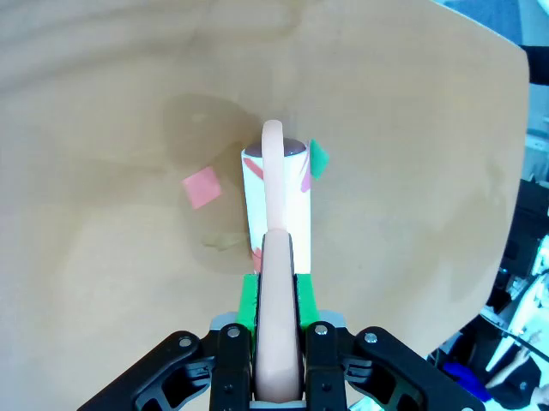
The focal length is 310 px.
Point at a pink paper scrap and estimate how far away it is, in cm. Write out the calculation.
Location: (202, 186)
Edges: (187, 195), (218, 180)
Size in the image = √((218 − 187)² + (195 − 180)²) = 34 px
Real size ≈ 2.4 cm
Distance = focal length × real size ÷ size in the image = 310 × 2.4 ÷ 34 = 21.9 cm
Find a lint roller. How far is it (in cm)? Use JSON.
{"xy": [276, 201], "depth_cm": 16.0}
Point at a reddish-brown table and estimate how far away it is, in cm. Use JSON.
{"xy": [412, 171], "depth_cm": 31.1}
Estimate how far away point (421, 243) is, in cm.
36.3
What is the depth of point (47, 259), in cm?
17.6
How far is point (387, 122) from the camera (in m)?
0.273
